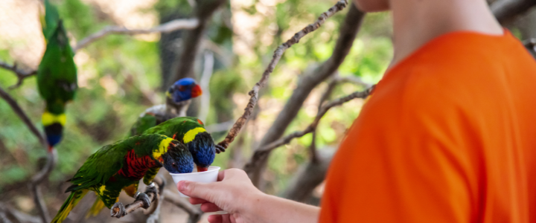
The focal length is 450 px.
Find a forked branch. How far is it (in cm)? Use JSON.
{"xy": [314, 122], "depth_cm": 78.3}
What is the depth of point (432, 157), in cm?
35.2
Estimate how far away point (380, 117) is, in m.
0.365
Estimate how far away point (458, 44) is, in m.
0.371
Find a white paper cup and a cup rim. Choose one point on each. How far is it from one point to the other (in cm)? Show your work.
White paper cup: pixel (197, 177), depth ≈ 54.5 cm
Cup rim: pixel (199, 172), depth ≈ 54.1 cm
Gap across the image ≈ 0.6 cm
Depth gap = 54.5 - 54.1 = 0.4 cm
Total distance = √(gap across the image² + depth gap²) = √(0.6² + 0.4²) = 0.7 cm
